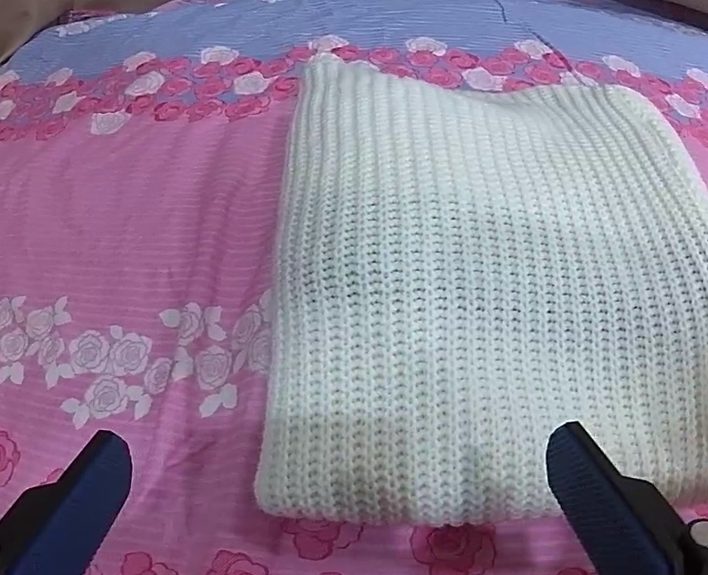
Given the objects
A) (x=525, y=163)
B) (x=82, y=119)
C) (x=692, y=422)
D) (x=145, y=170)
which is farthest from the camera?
(x=82, y=119)

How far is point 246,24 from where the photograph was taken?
46.7 cm

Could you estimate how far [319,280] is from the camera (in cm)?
19.6

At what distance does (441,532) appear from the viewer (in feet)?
0.637

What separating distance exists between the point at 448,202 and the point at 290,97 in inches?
8.78

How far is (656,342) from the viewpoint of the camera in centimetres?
17.3

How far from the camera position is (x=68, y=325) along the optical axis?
0.259m

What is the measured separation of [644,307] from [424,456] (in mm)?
104

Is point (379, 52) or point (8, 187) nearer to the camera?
point (8, 187)

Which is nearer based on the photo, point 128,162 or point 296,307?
point 296,307

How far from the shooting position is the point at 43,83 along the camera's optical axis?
446mm

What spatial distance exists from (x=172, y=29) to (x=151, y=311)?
0.373 meters

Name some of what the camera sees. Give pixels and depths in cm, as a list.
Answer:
- pink rose-print bed [138, 238]: 29.5 cm
- folded white knitted sweater [493, 306]: 18.5 cm

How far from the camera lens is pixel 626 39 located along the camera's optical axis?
443mm

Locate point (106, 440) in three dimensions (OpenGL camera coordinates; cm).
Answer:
(-5.4, -3.4, -9.9)

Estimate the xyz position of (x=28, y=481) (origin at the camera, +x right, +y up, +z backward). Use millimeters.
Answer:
(-161, -98, -204)

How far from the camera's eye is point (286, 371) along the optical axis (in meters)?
0.187

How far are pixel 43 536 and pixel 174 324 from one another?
0.196 meters
